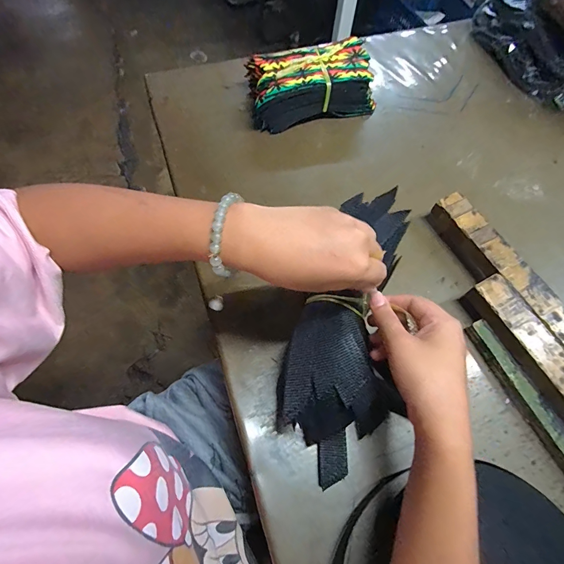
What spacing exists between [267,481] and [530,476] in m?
0.258

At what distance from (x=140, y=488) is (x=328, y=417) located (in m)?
0.183

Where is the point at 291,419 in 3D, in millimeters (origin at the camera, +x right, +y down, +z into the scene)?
(10, 140, 351)

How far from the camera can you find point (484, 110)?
59.0 centimetres

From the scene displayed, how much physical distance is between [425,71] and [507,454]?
62.3 cm

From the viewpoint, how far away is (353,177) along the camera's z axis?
1.621ft

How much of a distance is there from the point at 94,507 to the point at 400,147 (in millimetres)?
570

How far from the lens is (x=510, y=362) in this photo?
370 mm

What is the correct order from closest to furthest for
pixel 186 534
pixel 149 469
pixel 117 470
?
pixel 117 470, pixel 149 469, pixel 186 534

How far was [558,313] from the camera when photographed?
37.1 centimetres

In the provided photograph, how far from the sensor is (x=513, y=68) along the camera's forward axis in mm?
615

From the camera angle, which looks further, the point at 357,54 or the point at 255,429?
the point at 357,54

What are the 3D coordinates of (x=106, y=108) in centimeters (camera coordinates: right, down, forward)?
(-85.5, -84.6, 167.3)

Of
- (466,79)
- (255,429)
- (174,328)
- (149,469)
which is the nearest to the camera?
(149,469)

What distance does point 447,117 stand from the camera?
22.71 inches

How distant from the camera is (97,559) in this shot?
187 millimetres

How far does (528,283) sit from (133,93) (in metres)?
1.920

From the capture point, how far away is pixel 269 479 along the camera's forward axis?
33.4cm

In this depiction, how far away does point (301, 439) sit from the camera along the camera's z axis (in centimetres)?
34.4

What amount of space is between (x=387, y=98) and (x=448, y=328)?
46.5cm

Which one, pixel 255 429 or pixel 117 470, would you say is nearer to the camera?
pixel 117 470

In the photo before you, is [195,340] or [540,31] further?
[195,340]

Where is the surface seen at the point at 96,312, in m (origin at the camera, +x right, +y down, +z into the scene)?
(-0.685, 0.113, 1.267)
